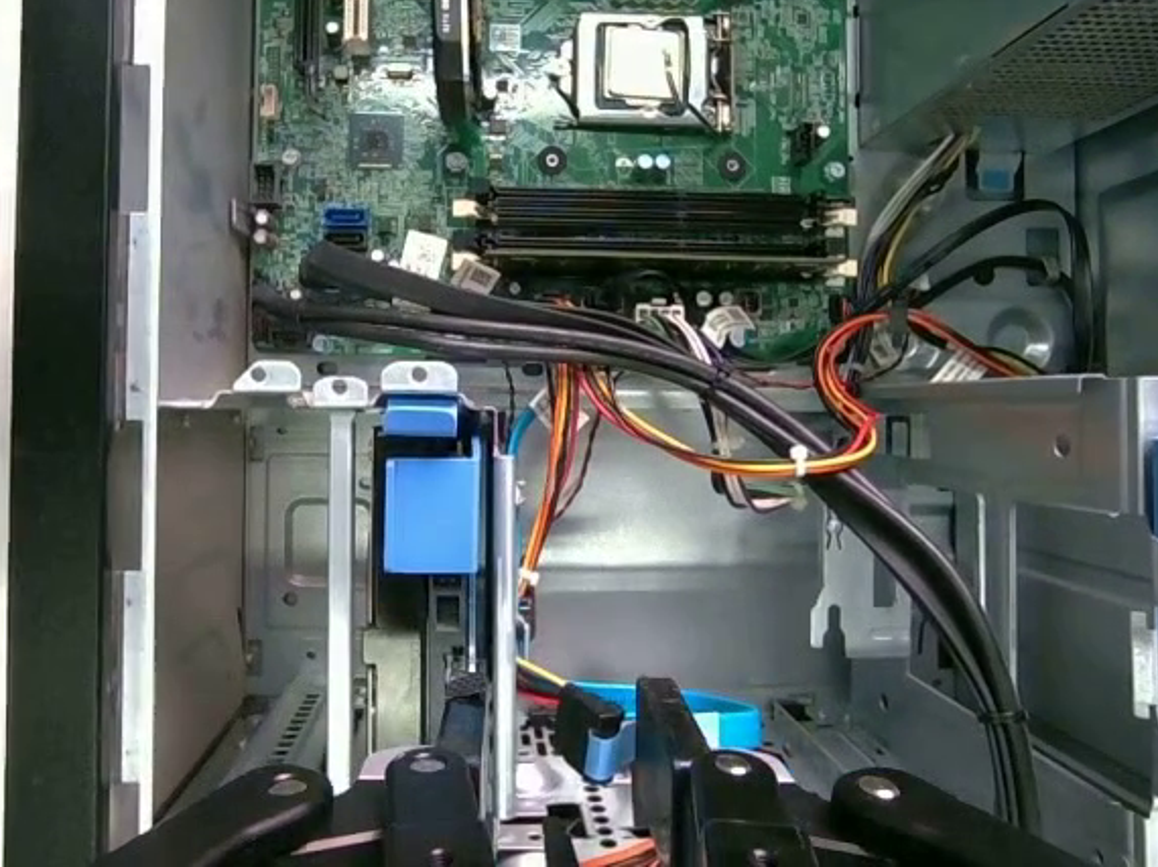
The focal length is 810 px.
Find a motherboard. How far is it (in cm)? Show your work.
Pixel: (573, 96)
Edge pixels: (254, 124), (848, 124)
Size in the image = 848 - 254 = 594 px
Actual size ≈ 24.4 cm
Depth = focal length * actual size / size in the image = 810 * 24.4 / 594 = 33.3 cm
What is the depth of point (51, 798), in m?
0.16
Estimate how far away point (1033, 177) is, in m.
0.35
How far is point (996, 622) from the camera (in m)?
0.23
